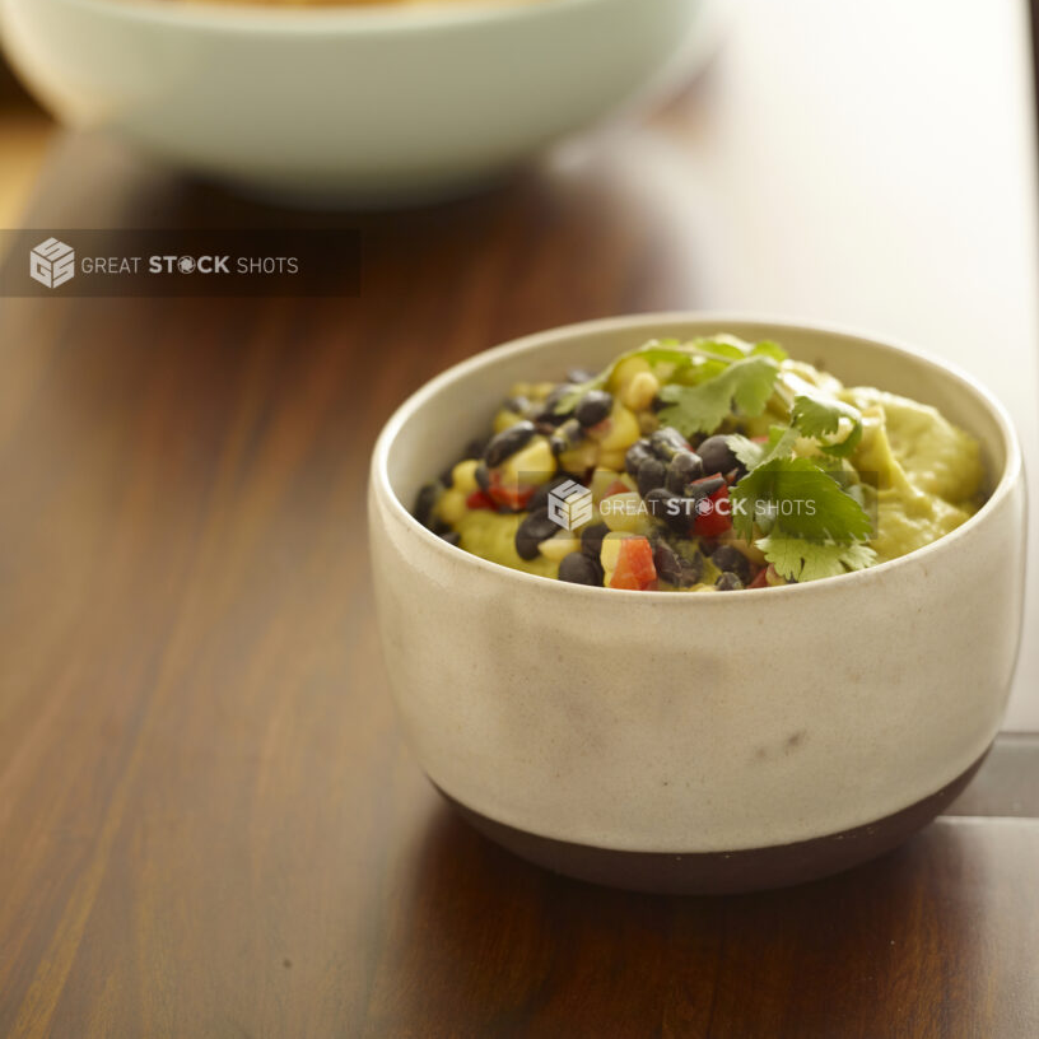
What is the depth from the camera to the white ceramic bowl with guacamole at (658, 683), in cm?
53.7
